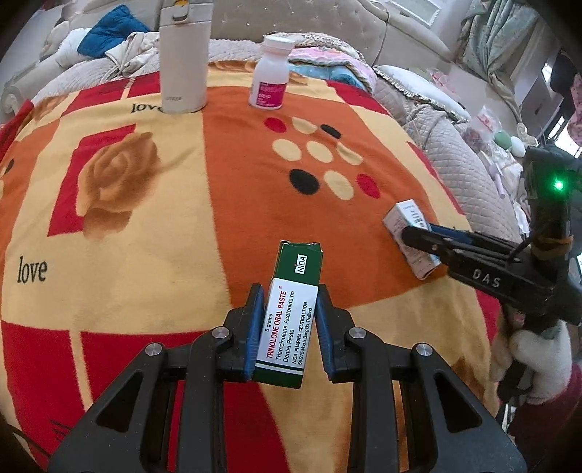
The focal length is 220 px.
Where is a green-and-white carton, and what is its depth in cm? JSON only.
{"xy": [283, 344], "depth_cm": 9.2}
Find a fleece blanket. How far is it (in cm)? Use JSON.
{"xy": [142, 222], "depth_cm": 15.3}
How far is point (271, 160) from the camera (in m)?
0.219
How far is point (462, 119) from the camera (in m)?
1.018
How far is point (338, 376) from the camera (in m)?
0.065
